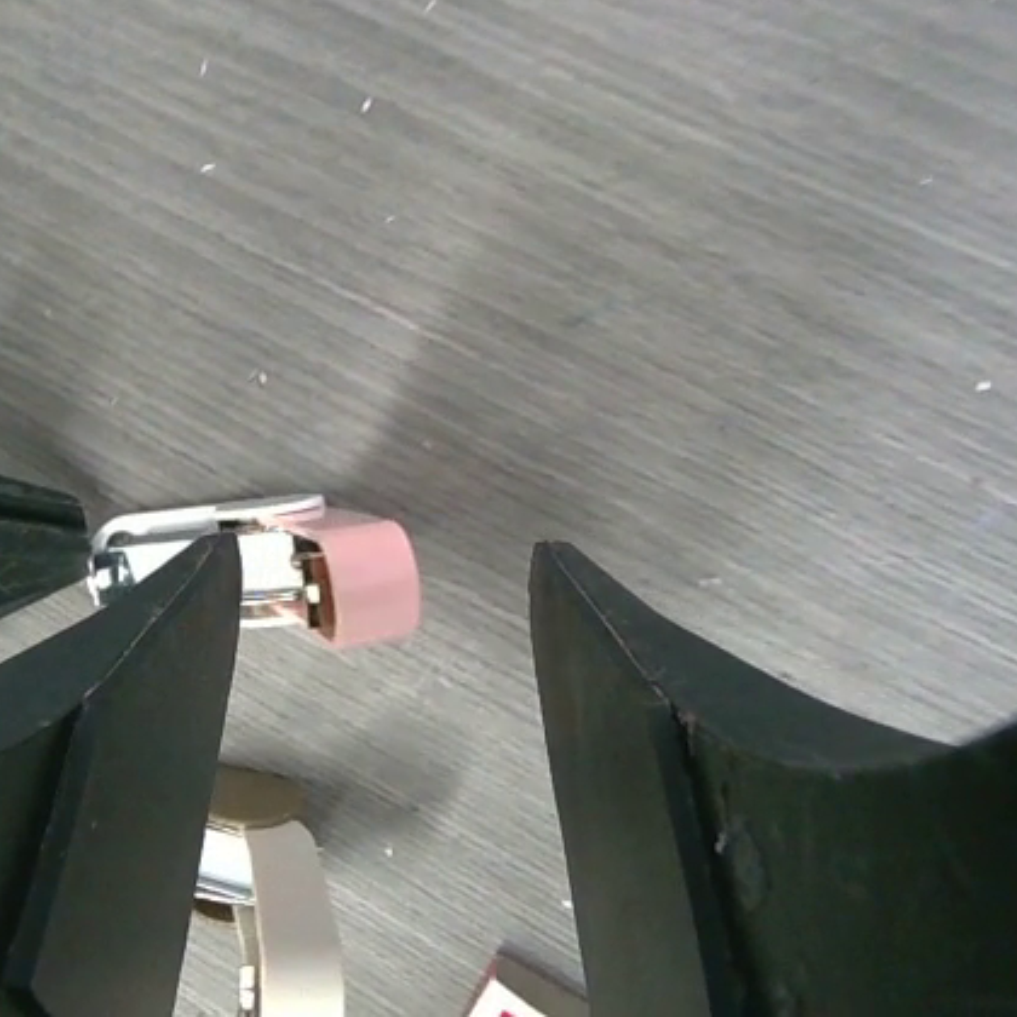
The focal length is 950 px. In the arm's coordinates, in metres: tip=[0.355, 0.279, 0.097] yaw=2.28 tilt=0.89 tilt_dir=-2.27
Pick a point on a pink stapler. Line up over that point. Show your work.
Pink stapler: pixel (325, 570)
Going straight down, the gripper lands at: (403, 549)
Gap right in the image ≈ -0.012 m
Gap up in the image ≈ -0.004 m
Image right, in the arm's axes = (cos(yaw), sin(yaw)) = (cos(2.28), sin(2.28)) = (-0.651, 0.759)
Image up, in the arm's axes = (-sin(yaw), cos(yaw)) = (-0.759, -0.651)
Move = gap right × image right + gap up × image up = -0.012 × (-0.651, 0.759) + (-0.004) × (-0.759, -0.651) = (0.011, -0.007) m
Goal = tip + move = (0.355, 0.279) + (0.011, -0.007) = (0.366, 0.272) m
Distance to move = √(0.011² + (-0.007)²) = 0.013 m
Lined up before moving (within 0.02 m)? 0.013 < 0.02, so yes
